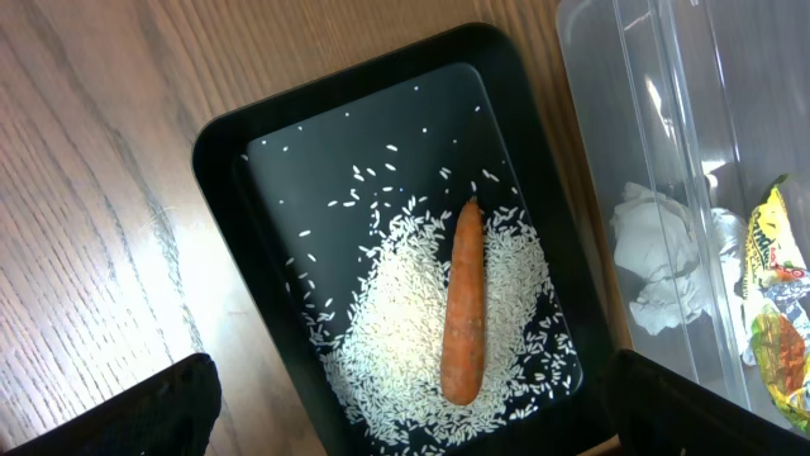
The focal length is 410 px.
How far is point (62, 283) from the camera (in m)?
0.247
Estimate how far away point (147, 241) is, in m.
0.251
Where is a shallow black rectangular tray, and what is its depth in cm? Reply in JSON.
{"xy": [566, 428], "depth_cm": 28.9}
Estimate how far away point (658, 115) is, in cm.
20.8
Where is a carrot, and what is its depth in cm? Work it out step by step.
Position in the image: (465, 324)
Endpoints: (460, 404), (473, 198)
Apparent size = sqrt((473 - 460)^2 + (404 - 198)^2) = 206 px
Real size: about 13.2 cm
Distance from the camera = focal length * real size / apparent size = 410 * 13.2 / 206 = 26.3 cm
